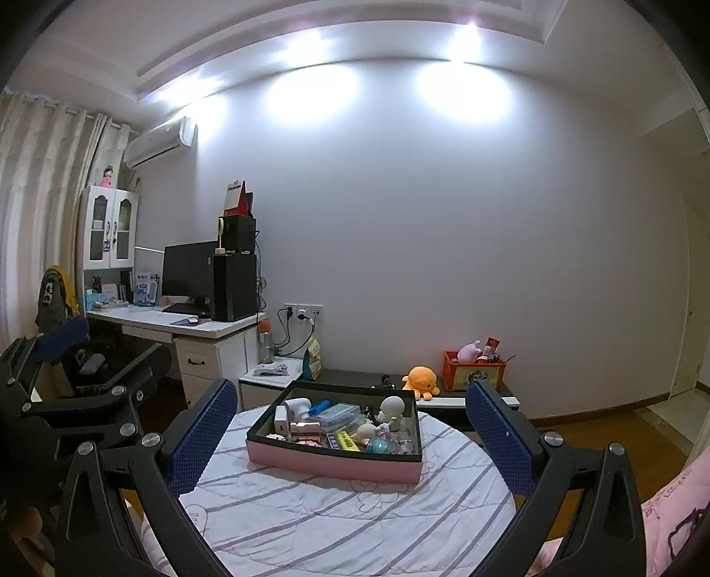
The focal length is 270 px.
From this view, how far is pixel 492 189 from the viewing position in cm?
136.5

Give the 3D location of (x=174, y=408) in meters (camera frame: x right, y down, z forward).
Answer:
(-1.296, 0.771, 1.616)

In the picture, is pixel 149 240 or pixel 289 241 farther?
pixel 149 240

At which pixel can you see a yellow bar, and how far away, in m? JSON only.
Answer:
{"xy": [347, 440], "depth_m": 0.443}

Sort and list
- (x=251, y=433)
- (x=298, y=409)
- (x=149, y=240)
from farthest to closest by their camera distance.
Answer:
(x=149, y=240) → (x=298, y=409) → (x=251, y=433)

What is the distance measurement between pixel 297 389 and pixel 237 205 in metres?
1.19

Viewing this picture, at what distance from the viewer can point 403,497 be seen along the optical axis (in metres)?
0.32

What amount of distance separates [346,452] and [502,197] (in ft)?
5.26

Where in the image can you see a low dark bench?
(355, 380)

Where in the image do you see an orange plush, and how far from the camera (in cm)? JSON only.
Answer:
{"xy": [420, 382], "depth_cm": 127.0}

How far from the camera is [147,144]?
5.228ft

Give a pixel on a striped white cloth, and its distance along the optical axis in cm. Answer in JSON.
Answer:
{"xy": [346, 519], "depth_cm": 27.6}

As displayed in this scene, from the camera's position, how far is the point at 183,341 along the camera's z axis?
1.20 meters

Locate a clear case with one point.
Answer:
(340, 414)

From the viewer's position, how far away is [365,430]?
444 mm

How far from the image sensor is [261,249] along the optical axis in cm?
165.0

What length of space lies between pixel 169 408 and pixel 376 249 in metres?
1.85

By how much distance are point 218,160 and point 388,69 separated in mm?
1382

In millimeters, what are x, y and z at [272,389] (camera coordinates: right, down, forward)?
(-394, 432, 1313)

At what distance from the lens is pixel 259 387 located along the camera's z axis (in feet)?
4.35

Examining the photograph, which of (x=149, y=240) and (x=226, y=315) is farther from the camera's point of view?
(x=149, y=240)

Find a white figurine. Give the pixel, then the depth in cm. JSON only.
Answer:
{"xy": [393, 411], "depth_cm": 49.2}

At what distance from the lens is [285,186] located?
62.01 inches
